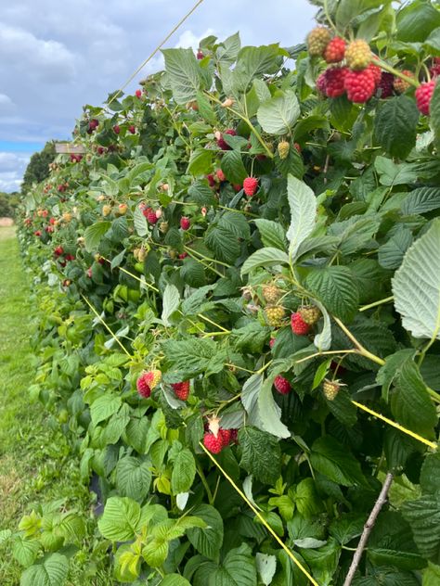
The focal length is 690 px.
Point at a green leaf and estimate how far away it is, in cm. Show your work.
Position in the image: (300, 213)
Endpoints: (292, 261), (301, 181)
Span in the image = sqrt((301 - 292)^2 + (261 - 181)^2) = 81 px
Actual span: about 6.6 cm
Distance = focal length * actual span / span in the image = 690 * 6.6 / 81 = 56.2 cm
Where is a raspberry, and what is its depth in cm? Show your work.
Position in the image: (359, 85)
Endpoints: (356, 103), (363, 70)
Span in the image = sqrt((363 - 356)^2 + (103 - 70)^2) = 34 px
Actual span: about 2.5 cm
Distance = focal length * actual span / span in the image = 690 * 2.5 / 34 = 50.7 cm
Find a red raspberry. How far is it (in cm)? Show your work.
Position in the image: (424, 95)
Endpoints: (421, 112), (431, 80)
Span in the image = sqrt((431 - 421)^2 + (112 - 80)^2) = 34 px
Actual span: about 2.5 cm
Distance = focal length * actual span / span in the image = 690 * 2.5 / 34 = 50.7 cm
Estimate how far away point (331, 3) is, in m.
0.520
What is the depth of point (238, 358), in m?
0.710
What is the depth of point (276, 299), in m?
0.604
